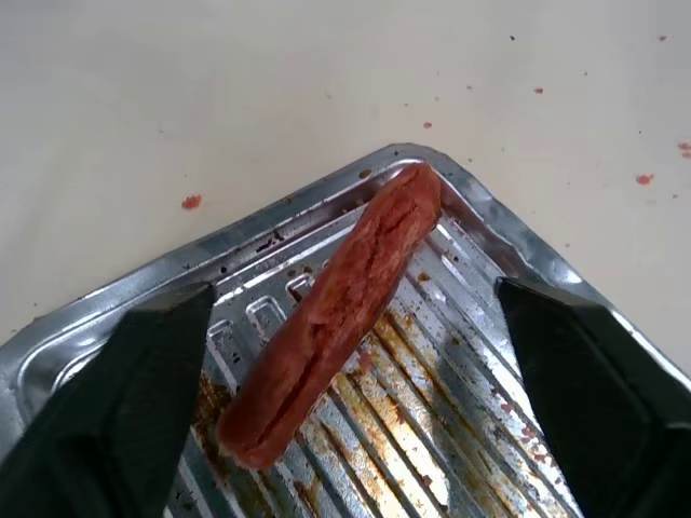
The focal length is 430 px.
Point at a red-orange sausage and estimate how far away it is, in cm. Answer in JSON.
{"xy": [310, 348], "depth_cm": 9.7}
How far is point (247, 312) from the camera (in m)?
0.11
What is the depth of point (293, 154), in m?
0.15
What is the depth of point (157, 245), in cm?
13.0
